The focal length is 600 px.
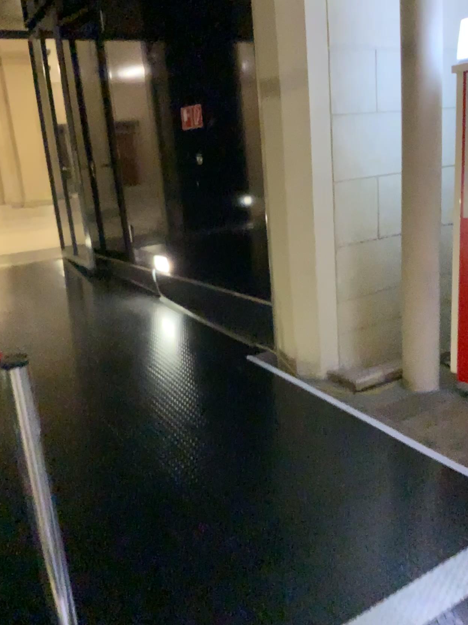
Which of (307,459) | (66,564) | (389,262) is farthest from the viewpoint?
(389,262)

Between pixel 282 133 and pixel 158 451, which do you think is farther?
pixel 282 133

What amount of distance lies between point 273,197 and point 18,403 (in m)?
2.57

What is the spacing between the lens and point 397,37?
11.6 feet

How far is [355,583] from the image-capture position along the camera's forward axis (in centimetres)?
205

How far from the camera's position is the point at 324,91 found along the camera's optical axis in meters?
3.55

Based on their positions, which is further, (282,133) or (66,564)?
(282,133)

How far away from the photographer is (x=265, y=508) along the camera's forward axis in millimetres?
2475

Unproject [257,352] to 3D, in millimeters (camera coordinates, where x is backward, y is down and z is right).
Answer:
(-4195, 282, 162)

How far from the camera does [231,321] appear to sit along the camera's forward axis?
4.32 meters

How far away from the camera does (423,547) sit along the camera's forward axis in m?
2.20

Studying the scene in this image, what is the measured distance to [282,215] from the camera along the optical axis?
12.2 feet

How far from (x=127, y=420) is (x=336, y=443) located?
1132 mm

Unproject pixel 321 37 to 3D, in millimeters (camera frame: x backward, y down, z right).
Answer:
(-3466, -1581, 506)

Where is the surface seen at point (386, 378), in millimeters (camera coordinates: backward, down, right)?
(-3908, 428, 996)

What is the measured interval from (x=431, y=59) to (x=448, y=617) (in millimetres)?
2646

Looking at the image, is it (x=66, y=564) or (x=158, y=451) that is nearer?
(x=66, y=564)

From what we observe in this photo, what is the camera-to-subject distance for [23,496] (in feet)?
7.55

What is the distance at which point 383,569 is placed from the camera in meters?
2.10

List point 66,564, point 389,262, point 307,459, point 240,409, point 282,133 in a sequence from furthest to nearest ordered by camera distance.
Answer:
point 389,262 → point 282,133 → point 240,409 → point 307,459 → point 66,564

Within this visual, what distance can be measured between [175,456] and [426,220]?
1.86 metres

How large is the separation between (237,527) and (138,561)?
0.40 metres

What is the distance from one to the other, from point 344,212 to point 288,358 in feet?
3.37
